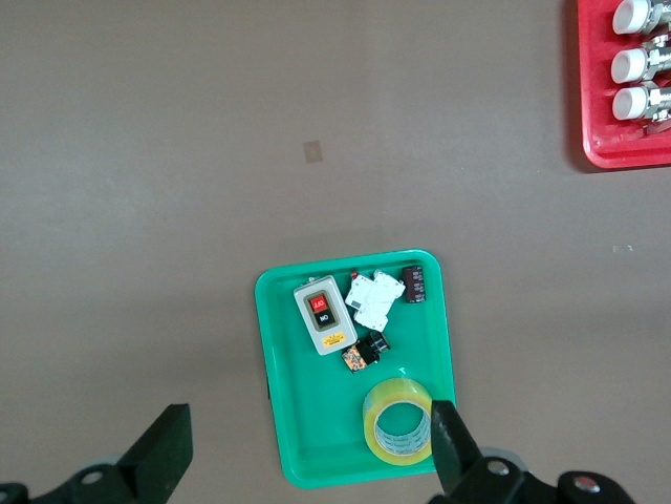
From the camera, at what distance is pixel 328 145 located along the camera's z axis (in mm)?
576

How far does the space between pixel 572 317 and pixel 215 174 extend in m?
0.57

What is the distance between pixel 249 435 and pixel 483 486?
59.1 centimetres

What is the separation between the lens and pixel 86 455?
0.62 m

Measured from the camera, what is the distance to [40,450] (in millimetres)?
619

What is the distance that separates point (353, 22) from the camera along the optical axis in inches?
22.01

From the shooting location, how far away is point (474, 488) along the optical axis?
3.77 inches

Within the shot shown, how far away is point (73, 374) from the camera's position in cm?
60.7

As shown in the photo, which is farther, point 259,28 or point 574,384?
point 574,384

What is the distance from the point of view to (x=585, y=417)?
0.62 meters

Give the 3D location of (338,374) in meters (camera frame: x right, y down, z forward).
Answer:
(-0.001, 0.176, 0.607)

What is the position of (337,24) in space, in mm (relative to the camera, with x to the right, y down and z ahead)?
(-2, -321, 559)

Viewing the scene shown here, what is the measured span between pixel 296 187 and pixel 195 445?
421mm

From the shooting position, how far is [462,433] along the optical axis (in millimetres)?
124

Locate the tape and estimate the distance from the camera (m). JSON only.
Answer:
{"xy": [398, 421], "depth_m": 0.616}

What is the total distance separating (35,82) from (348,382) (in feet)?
2.03
